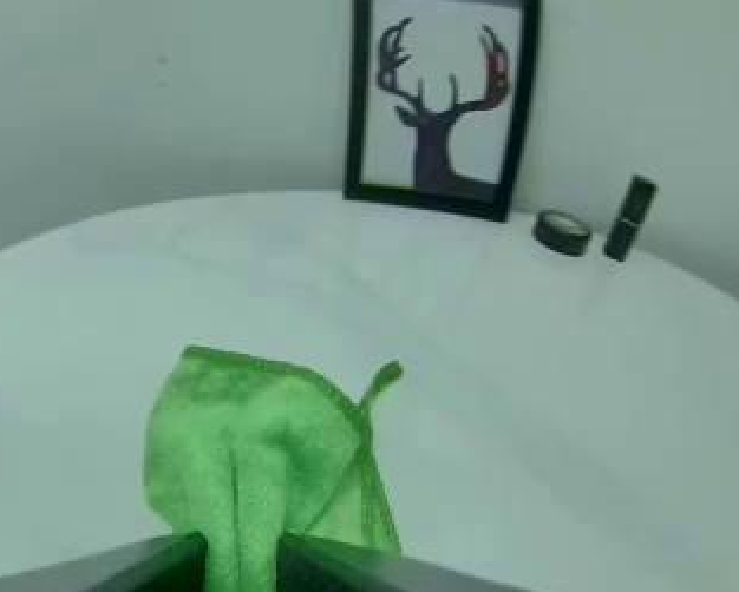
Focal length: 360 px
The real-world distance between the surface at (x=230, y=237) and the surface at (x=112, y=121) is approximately 278 millimetres.
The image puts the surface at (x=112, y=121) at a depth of 364 millimetres.
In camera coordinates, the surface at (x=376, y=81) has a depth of 313 millimetres.
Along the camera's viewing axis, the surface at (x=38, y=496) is 97 millimetres out.
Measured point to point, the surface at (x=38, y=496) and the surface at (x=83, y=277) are 196 millimetres apart.
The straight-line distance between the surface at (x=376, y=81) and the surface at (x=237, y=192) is 192 millimetres.
